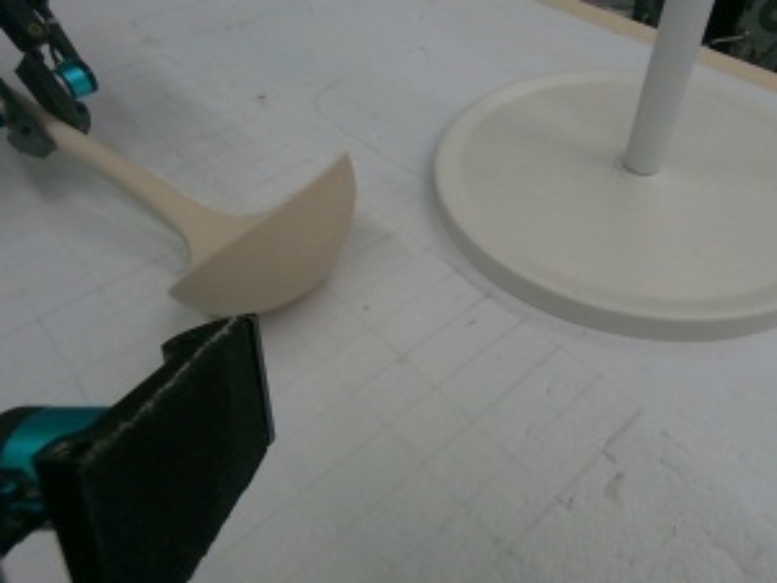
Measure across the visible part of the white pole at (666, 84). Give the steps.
True span ≈ 1.9 cm
Edges: (646, 78), (686, 90)
Apparent span = √((686 - 646)² + (90 - 78)²) = 42 px
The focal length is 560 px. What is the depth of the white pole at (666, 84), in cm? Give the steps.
Distance from the camera = focal length × true span / apparent span = 560 × 1.9 / 42 = 25.3 cm
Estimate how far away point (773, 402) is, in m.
0.207
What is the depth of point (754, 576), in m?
0.166
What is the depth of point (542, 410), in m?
0.203
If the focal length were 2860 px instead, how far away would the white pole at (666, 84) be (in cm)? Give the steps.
Distance from the camera = focal length × true span / apparent span = 2860 × 1.9 / 42 = 129.4 cm
